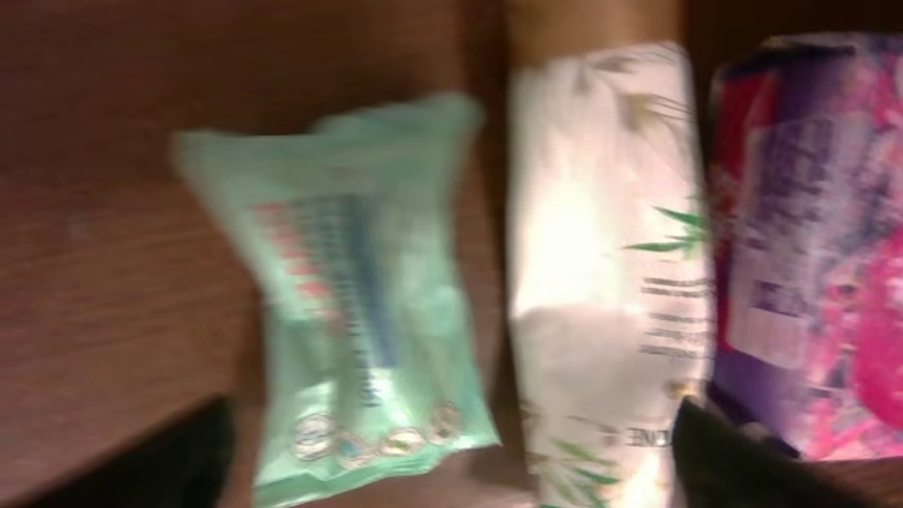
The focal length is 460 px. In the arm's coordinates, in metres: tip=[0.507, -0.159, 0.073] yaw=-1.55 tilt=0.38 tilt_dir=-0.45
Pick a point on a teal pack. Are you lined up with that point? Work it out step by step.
Teal pack: at (328, 199)
Where the gripper would land: (419, 347)
Error right in the picture ≈ -0.027 m
Error up in the picture ≈ 0.047 m
Picture right, in the arm's axes = (cos(yaw), sin(yaw)) = (cos(-1.55), sin(-1.55)) = (0.021, -1.000)
Picture up, in the arm's axes = (-sin(yaw), cos(yaw)) = (1.000, 0.021)
Move = error right × picture right + error up × picture up = -0.027 × (0.021, -1.000) + 0.047 × (1.000, 0.021) = (0.046, 0.028) m
Target = tip + move = (0.507, -0.159) + (0.046, 0.028) = (0.553, -0.131) m
Distance to move = √(0.046² + 0.028²) = 0.054 m
Lined up (within 0.02 m)? 0.054 ≥ 0.02, so no
